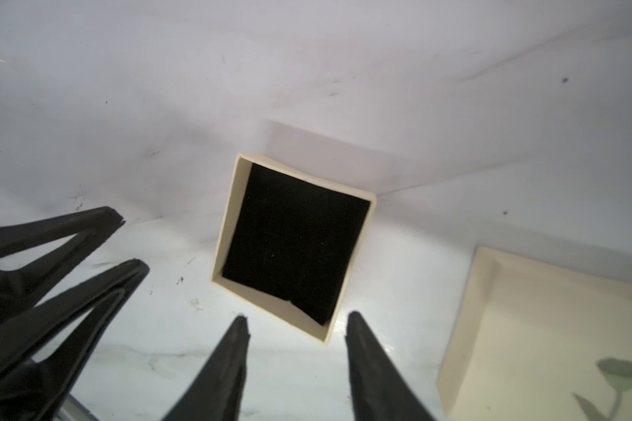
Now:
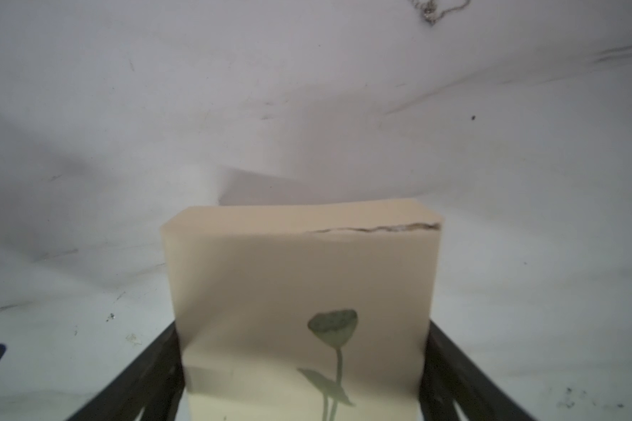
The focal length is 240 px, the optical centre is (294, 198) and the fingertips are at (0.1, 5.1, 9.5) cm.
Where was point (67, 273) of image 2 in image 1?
[152, 237]
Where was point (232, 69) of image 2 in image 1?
[305, 53]
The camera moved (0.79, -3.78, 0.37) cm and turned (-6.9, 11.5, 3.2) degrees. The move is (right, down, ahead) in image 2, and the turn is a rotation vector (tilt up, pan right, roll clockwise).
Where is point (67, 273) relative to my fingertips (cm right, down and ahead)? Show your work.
Same point in image 1: (152, 237)
Lens distortion: small
Corrected for the turn = (152, 237) rotated by (6.9, -11.5, -3.2) degrees = (82, 222)
Shift in y = 222 - 273 = -51 px
Pixels from centre = 222 - 198 = 24 px
Depth = (focal length · move down - pixels from centre · move ahead) / shift = (240 · (-3.78) - 24 · 0.37) / (-51) = (-907.2 - 8.88) / (-51) = -916.08 / (-51) = 18.0 cm
Right of the camera ≈ -17.0 cm
Down from the camera ≈ 5.2 cm
From the fingertips = (right, down, depth) - fingertips = (-17.0, 5.2, 18.0) - (0.1, 5.1, 9.5) = (-17.1, 0.1, 8.5) cm
Between the fingers? no
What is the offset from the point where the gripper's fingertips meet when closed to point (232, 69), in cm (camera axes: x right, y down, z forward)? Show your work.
Same point in image 1: (305, 53)
Lens distortion: small
Corrected for the turn = (305, 53) rotated by (6.9, -11.5, -3.2) degrees = (245, 8)
Shift in y = 8 - 69 = -61 px
Pixels from centre = 8 - 198 = -190 px
Depth = (focal length · move down - pixels from centre · move ahead) / shift = (240 · (-3.78) - (-190) · 0.37) / (-61) = (-907.2 - (-70.3)) / (-61) = -836.9 / (-61) = 13.7 cm
Right of the camera ≈ -3.5 cm
Down from the camera ≈ -6.8 cm
From the fingertips = (right, down, depth) - fingertips = (-3.5, -6.8, 13.7) - (0.1, 5.1, 9.5) = (-3.6, -11.9, 4.2) cm
Between the fingers? no
